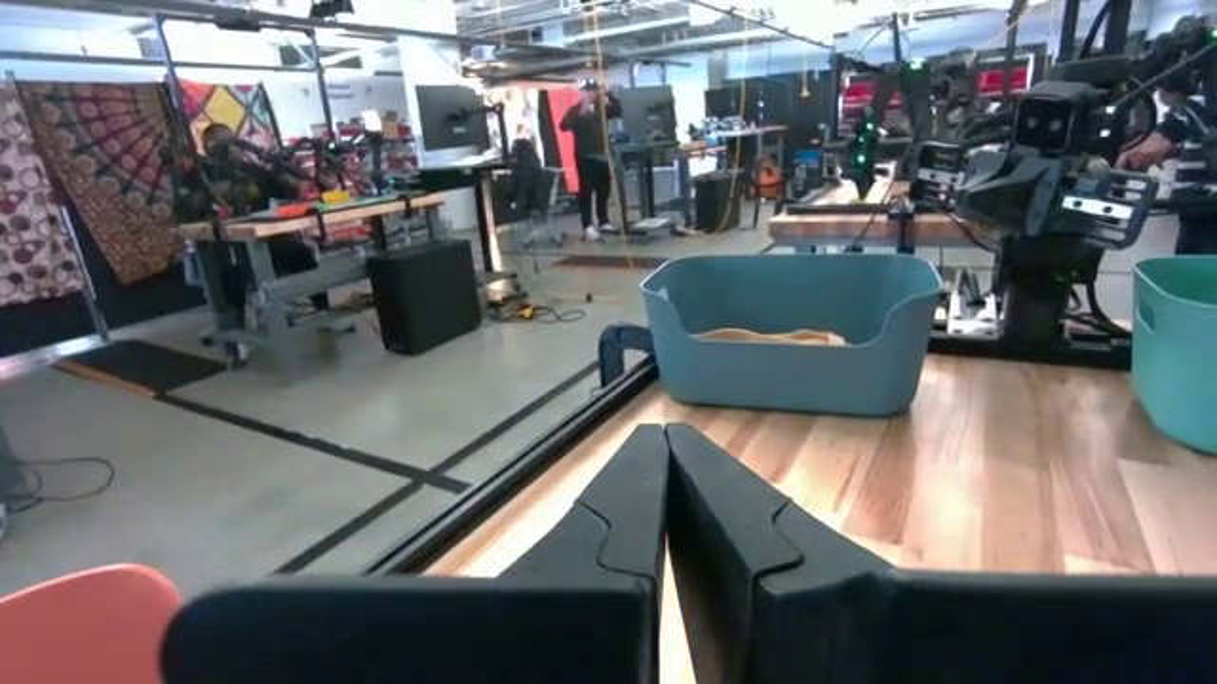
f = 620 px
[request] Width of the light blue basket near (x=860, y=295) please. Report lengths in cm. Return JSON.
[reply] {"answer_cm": 24.6}
